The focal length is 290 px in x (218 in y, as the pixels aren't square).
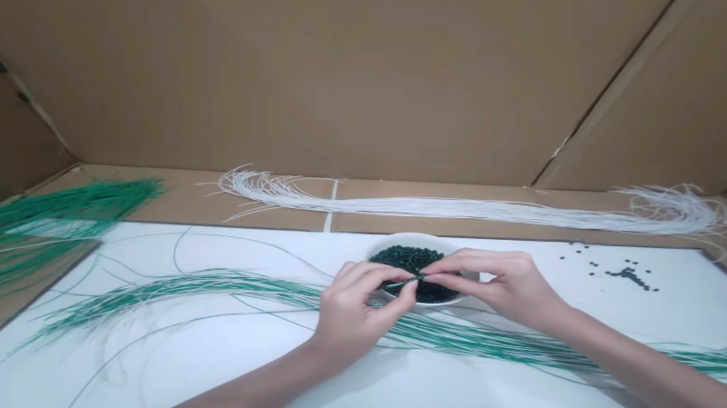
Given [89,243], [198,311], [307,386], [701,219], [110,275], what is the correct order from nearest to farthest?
[307,386] < [198,311] < [110,275] < [89,243] < [701,219]

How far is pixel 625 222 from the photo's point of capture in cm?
41.4

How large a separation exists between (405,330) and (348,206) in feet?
0.773

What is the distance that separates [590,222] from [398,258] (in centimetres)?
30.5

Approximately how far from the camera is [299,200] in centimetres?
42.5

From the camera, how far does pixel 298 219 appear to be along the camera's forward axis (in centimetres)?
39.7

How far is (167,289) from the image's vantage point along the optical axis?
273 mm

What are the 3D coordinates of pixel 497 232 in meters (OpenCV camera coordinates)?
(0.178, 0.050, 0.382)

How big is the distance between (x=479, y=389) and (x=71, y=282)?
0.412 metres

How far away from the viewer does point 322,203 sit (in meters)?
0.421

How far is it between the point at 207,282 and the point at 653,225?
592 millimetres

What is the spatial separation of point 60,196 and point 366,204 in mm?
409

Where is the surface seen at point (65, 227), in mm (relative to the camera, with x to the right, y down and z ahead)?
(-358, 37, 338)

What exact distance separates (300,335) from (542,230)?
35.4 centimetres

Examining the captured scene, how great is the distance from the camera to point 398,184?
514mm

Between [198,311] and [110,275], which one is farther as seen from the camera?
[110,275]

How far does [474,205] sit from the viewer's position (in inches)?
16.90

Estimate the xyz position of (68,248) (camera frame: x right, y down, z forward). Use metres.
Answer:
(-0.335, 0.066, 0.316)

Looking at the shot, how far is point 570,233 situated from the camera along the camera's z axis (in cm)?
39.4

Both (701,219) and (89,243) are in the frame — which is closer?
(89,243)

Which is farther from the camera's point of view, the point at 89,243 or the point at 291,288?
the point at 89,243

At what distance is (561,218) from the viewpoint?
16.12 inches

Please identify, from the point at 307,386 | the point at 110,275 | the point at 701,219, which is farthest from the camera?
the point at 701,219
